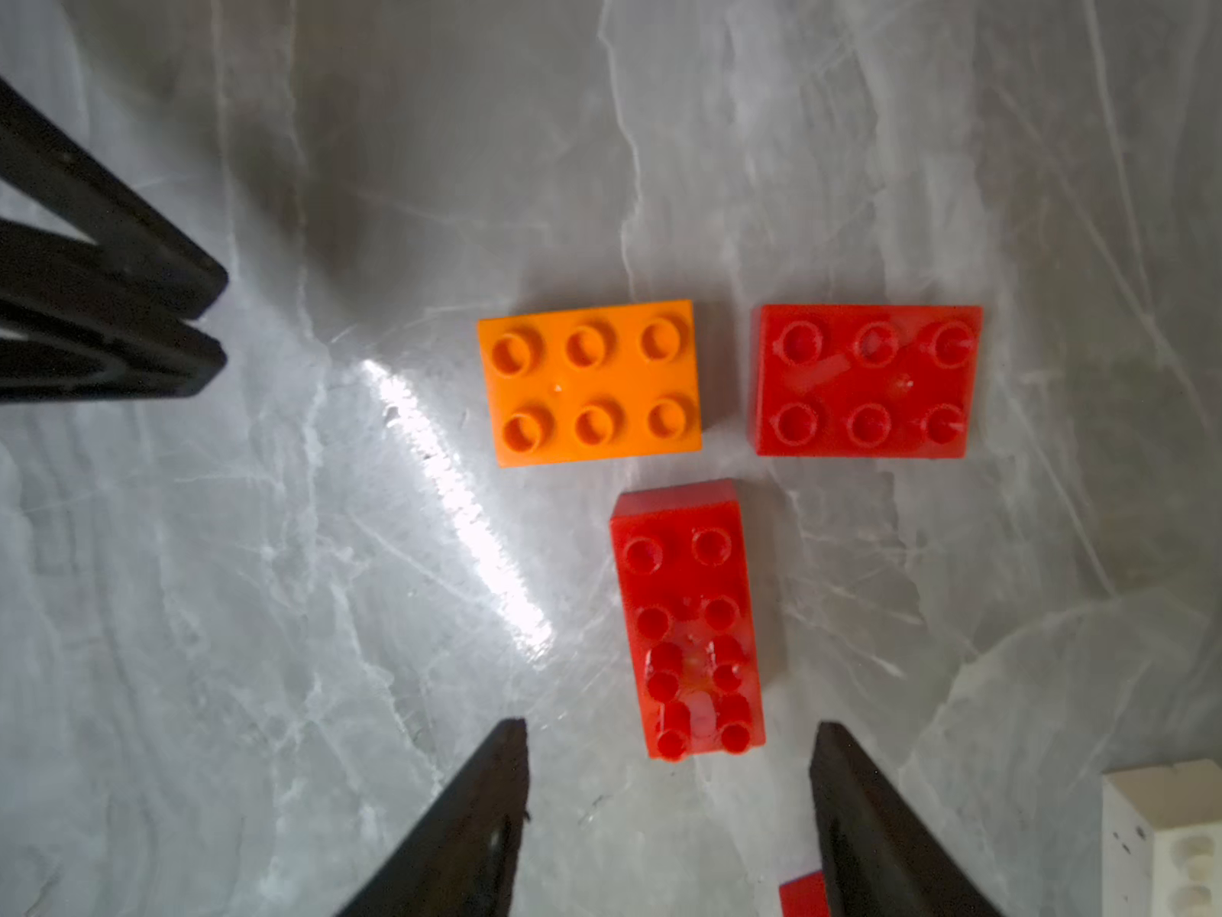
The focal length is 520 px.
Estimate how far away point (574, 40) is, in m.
0.118
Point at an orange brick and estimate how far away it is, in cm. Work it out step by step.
Location: (591, 374)
Edge pixels: (488, 393), (696, 375)
Span in pixels = sqrt((696 - 488)^2 + (393 - 375)^2) = 209 px
Physical span: about 4.7 cm
Distance from the camera = focal length * physical span / span in pixels = 520 * 4.7 / 209 = 11.7 cm
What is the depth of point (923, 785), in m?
0.161
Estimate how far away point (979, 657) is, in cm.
15.1
